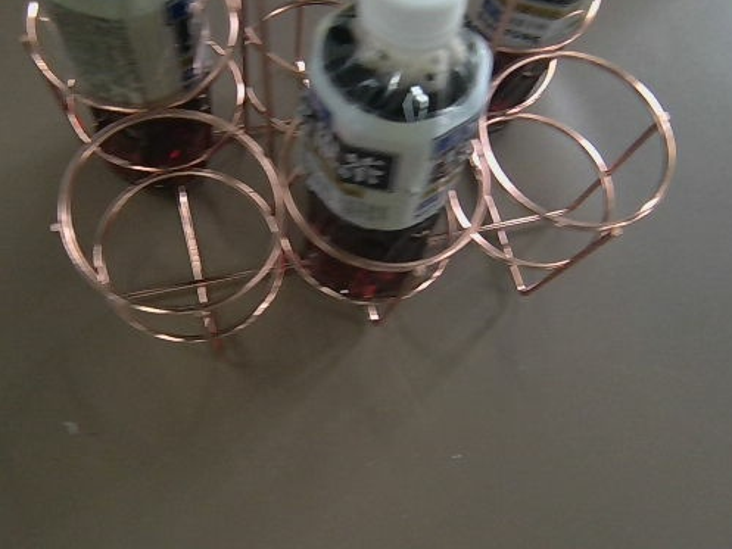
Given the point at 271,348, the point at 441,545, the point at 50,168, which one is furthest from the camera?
the point at 50,168

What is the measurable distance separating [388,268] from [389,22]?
133mm

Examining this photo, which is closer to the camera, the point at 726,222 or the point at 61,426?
the point at 61,426

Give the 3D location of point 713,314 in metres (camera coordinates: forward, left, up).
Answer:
(0.382, -0.188, -0.022)

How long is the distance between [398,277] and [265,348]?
0.084 m

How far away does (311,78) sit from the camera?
0.776 ft

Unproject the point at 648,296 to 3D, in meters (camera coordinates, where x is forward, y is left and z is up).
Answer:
(0.384, -0.155, -0.012)

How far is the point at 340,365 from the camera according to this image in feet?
1.207

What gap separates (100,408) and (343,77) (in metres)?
0.231

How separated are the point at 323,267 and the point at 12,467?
7.66 inches

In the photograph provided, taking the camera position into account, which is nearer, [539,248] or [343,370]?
[343,370]

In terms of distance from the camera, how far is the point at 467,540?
1.140ft

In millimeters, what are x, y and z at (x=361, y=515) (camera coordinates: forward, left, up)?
(349, 2, -123)

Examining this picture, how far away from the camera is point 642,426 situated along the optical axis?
36.4 cm

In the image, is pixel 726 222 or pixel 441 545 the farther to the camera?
pixel 726 222

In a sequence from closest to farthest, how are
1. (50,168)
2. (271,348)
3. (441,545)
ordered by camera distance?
(441,545)
(271,348)
(50,168)

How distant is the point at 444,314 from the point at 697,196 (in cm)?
16.2

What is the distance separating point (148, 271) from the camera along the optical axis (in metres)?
0.381

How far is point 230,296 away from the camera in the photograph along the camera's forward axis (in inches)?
14.75

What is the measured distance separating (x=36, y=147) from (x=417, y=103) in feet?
0.888

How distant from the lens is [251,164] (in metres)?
0.404

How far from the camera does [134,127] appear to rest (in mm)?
346

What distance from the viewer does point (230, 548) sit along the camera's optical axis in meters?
0.343
